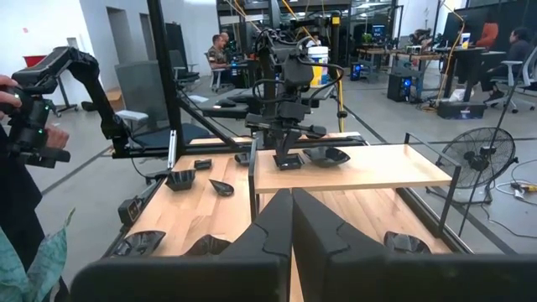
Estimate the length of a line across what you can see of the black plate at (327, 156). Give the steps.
True span ≈ 9.5 cm
Edge pixels: (308, 157), (349, 157)
Span in pixels = 349 - 308 = 41 px
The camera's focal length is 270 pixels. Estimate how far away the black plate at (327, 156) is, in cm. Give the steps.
Distance = focal length · true span / span in pixels = 270 · 9.5 / 41 = 62.6 cm
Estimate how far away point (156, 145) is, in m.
1.09
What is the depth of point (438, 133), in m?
3.28
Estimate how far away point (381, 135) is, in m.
3.30
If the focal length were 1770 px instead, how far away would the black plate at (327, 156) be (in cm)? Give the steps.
Distance = focal length · true span / span in pixels = 1770 · 9.5 / 41 = 410.1 cm
